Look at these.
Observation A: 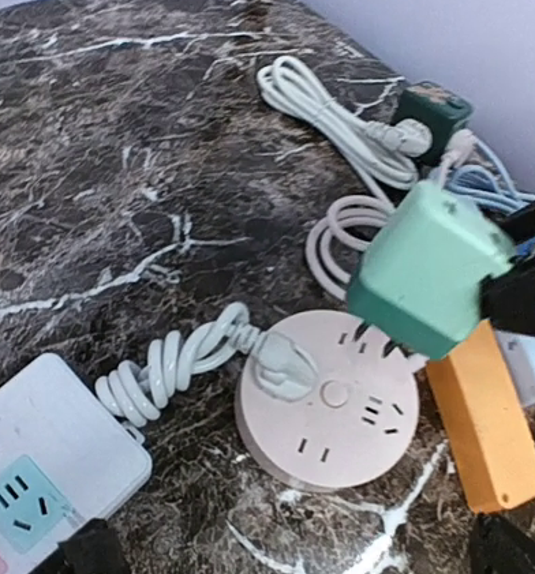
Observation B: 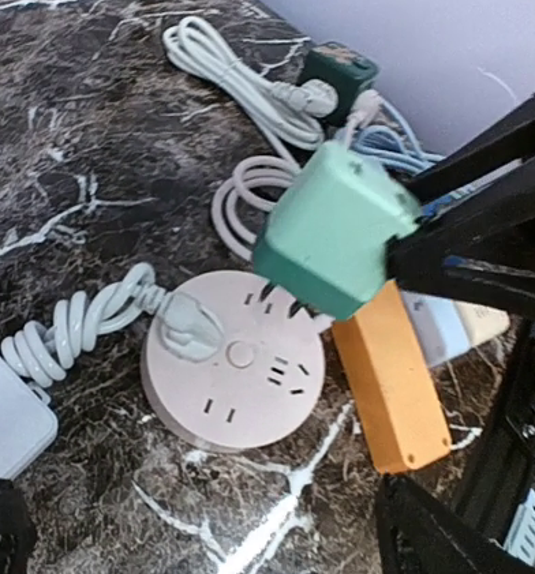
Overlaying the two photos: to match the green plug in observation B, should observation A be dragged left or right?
left
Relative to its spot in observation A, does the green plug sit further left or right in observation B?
left
